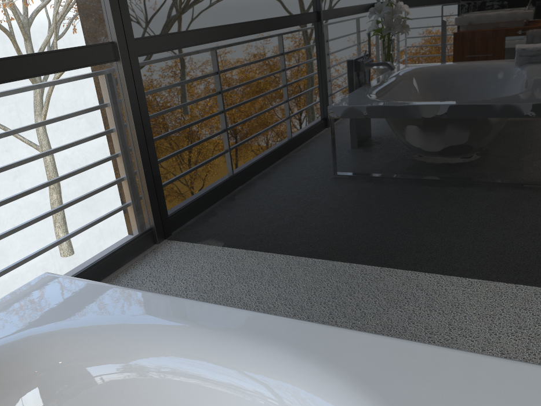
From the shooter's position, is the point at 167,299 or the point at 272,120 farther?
the point at 272,120

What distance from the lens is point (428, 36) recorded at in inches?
74.8

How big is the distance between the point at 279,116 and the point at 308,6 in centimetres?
48

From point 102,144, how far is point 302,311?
2876mm

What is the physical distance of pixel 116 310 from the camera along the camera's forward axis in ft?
4.13

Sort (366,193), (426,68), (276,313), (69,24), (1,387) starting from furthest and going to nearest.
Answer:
(69,24)
(366,193)
(276,313)
(426,68)
(1,387)

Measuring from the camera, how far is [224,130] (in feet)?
8.06

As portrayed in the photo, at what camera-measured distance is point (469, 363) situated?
0.95 m

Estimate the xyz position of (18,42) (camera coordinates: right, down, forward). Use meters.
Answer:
(-1.82, -1.16, 3.72)

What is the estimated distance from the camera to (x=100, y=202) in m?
4.29

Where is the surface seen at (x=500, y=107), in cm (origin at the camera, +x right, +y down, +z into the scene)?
(84, -35, 188)

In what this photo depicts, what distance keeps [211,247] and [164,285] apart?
0.41m

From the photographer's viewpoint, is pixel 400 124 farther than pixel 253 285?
No

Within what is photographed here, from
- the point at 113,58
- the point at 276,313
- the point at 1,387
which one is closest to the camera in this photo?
the point at 1,387

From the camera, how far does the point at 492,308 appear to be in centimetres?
196

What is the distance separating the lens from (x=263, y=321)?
115 cm

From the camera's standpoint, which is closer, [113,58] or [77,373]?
[77,373]

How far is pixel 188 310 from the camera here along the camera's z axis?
1224 millimetres

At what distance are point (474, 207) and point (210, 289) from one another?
1.18 metres

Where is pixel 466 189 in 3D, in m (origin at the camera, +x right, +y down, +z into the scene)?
(0.78, -0.05, 2.04)

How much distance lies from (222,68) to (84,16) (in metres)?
4.64

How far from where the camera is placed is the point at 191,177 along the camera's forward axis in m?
2.65

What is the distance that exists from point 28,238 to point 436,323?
9.65 feet
